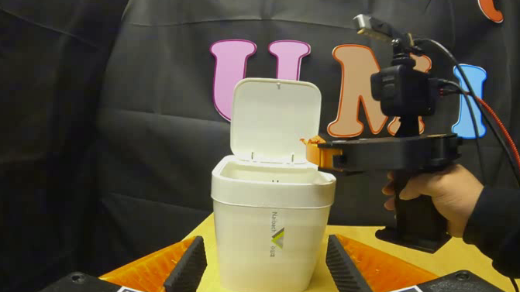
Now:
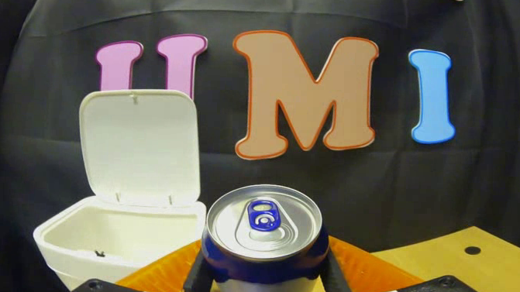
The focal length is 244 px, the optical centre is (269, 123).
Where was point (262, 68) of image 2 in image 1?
[350, 73]
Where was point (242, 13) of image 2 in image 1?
[334, 28]
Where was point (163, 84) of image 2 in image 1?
[273, 77]
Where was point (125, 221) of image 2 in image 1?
[254, 173]
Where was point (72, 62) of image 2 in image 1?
[184, 51]
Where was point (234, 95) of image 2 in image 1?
[329, 90]
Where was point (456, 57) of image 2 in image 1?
[490, 71]
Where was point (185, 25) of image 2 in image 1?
[290, 33]
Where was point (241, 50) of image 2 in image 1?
[338, 58]
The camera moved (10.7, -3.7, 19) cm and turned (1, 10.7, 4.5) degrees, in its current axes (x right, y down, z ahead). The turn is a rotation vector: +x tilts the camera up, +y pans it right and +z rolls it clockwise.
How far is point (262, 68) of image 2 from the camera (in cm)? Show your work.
Same point in image 1: (350, 73)
Lens distortion: too large to triangulate
Estimated depth: about 47.7 cm
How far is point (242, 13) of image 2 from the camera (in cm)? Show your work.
Same point in image 1: (334, 28)
Lens distortion: too large to triangulate
Estimated depth: about 51.0 cm
